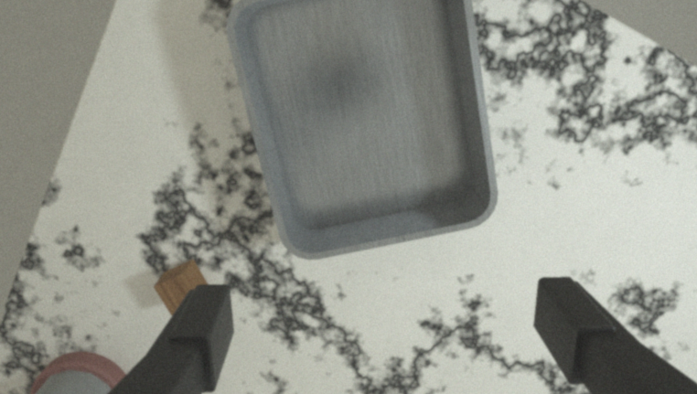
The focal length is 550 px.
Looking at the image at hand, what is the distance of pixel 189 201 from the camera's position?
484 mm

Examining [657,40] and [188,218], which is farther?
[657,40]

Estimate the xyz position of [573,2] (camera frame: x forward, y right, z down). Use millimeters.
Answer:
(444, 181, -156)

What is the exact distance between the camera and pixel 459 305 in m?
0.518

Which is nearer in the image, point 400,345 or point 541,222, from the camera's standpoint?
point 541,222

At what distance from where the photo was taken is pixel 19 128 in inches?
48.40

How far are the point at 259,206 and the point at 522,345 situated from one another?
285 mm

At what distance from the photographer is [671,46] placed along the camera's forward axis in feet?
3.970

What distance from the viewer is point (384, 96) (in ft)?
1.505

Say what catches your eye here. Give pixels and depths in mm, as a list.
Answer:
- bin (366, 111): 462 mm
- cube (178, 283): 472 mm

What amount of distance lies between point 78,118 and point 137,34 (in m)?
0.089

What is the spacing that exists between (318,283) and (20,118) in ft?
3.398

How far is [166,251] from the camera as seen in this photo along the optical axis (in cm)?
49.7

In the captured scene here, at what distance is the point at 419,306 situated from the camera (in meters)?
0.517

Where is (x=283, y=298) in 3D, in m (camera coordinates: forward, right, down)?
(0.512, -0.061, 0.095)

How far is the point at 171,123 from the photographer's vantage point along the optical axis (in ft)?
1.523

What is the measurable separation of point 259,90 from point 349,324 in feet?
0.766

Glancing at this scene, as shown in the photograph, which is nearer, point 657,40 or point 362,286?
point 362,286
